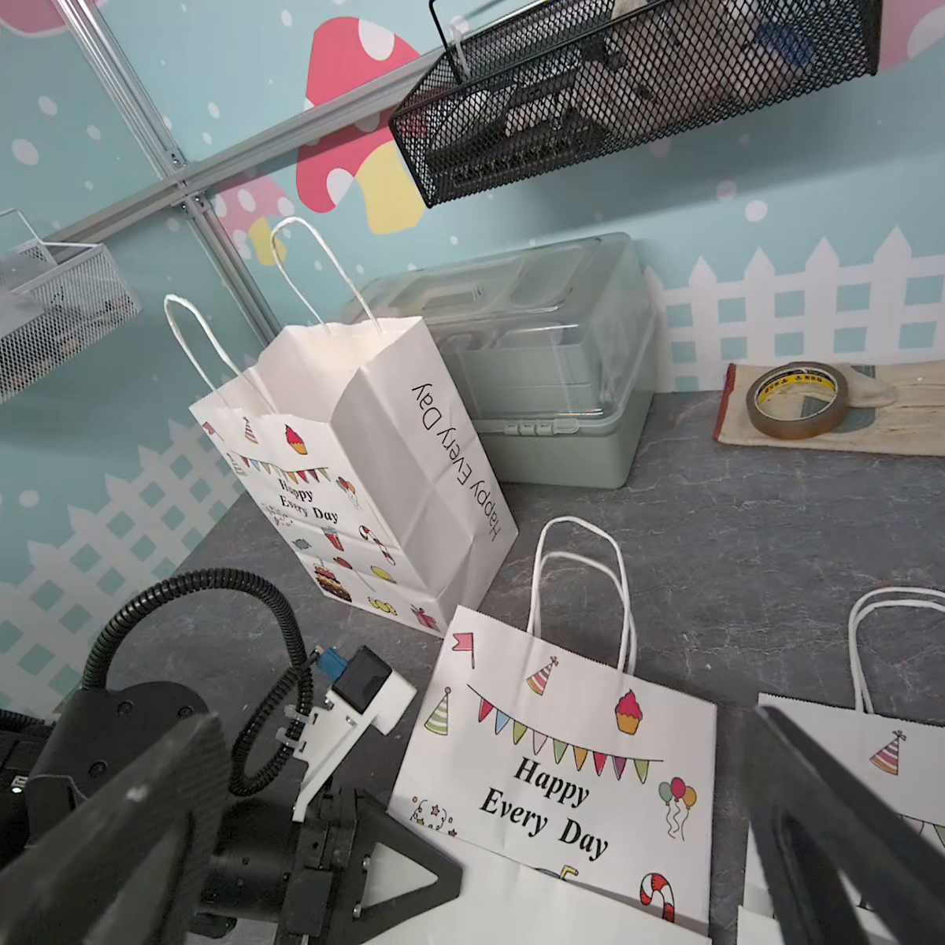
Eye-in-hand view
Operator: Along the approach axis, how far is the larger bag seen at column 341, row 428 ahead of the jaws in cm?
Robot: 30.4 centimeters or so.
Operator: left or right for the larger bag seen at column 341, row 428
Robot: Pretty sure it's left.
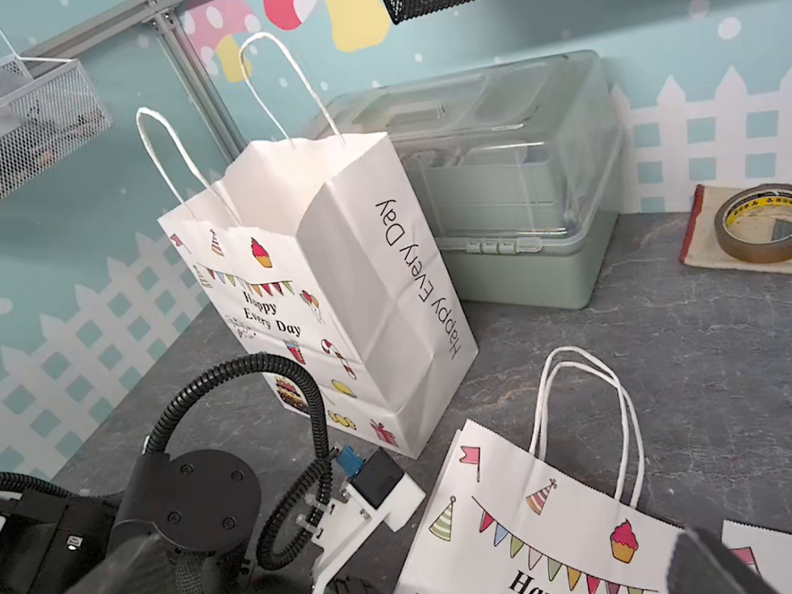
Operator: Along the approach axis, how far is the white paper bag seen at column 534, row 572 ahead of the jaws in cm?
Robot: 20.3 centimeters or so.
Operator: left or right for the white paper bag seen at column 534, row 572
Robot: Pretty sure it's right.
